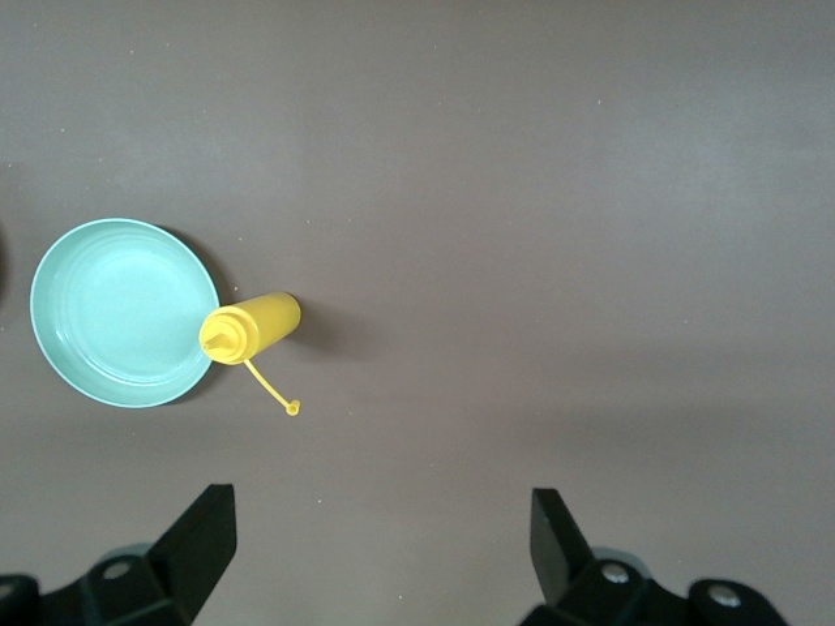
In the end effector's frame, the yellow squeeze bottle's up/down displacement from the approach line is 2.3 cm up.
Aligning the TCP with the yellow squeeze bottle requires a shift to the left.
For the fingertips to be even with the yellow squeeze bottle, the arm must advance 22.9 cm.
